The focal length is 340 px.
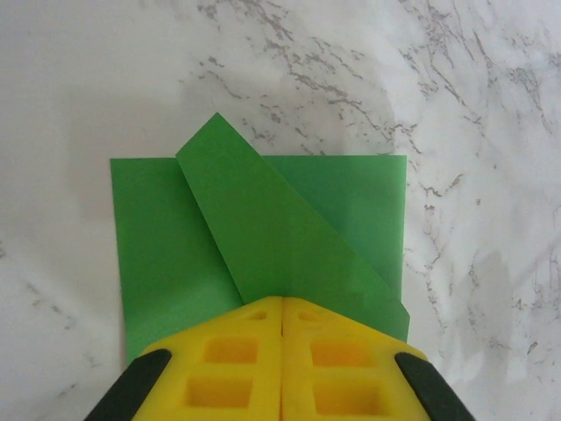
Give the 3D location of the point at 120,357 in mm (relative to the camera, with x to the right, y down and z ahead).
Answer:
(-36, 34, 77)

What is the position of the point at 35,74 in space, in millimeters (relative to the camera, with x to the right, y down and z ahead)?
(-46, -25, 63)

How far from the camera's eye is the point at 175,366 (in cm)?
6.0

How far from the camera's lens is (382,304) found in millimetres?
118

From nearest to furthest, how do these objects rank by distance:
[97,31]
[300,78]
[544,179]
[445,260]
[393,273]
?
[97,31]
[300,78]
[393,273]
[445,260]
[544,179]

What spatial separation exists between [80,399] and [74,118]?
59 millimetres

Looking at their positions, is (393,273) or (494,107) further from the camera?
(494,107)

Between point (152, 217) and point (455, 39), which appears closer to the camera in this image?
point (152, 217)

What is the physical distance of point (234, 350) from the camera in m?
0.07

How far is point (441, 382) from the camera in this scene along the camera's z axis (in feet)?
0.18

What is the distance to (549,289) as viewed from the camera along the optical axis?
224mm

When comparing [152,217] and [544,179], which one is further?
[544,179]

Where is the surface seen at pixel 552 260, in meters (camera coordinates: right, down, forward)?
(0.179, 0.034, 0.222)

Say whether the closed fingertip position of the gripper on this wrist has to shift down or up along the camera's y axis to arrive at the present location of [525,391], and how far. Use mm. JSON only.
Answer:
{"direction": "down", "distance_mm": 87}

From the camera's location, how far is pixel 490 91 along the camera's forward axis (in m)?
0.16

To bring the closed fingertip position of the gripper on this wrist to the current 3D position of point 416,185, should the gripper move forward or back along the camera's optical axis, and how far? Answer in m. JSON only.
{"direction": "forward", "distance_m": 0.037}

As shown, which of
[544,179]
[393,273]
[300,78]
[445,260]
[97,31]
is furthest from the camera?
[544,179]

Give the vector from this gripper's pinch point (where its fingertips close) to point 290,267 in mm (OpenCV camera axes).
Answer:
(2, -13, 1)

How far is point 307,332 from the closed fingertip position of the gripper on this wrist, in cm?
2.5

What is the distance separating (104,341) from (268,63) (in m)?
0.08

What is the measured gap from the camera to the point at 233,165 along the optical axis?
8.4 cm

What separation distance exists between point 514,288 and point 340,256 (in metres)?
0.15

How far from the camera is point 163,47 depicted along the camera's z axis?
76 millimetres

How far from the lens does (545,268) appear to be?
217mm

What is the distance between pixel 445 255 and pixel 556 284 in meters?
0.14
